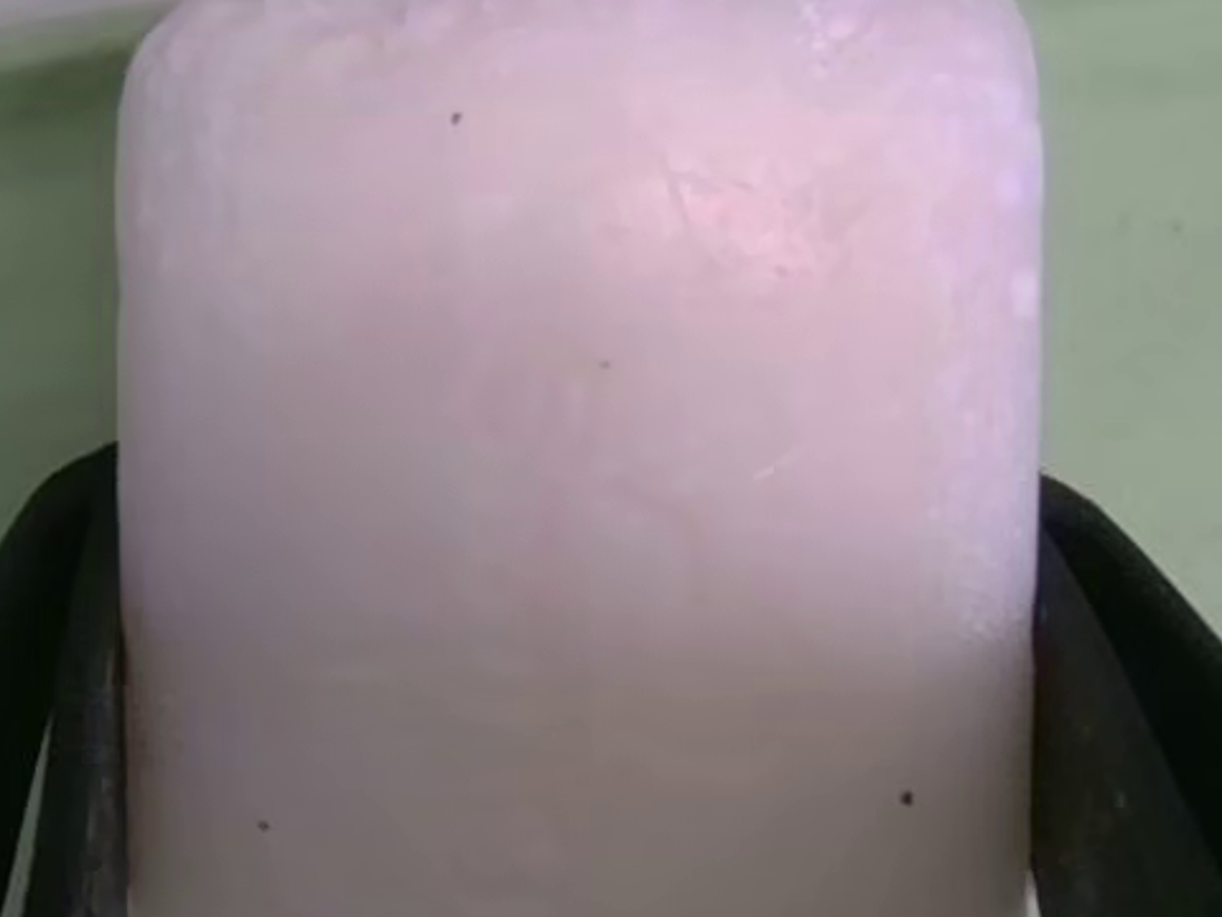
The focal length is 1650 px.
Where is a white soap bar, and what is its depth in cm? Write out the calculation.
Position in the image: (581, 592)
Edge pixels: (120, 606), (1032, 606)
Apparent size = 1032 - 120 = 912 px
True size ≈ 6.4 cm
Depth = focal length * true size / apparent size = 1650 * 6.4 / 912 = 11.6 cm
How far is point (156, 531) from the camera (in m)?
0.116
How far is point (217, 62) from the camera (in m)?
0.113
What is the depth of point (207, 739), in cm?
11.5
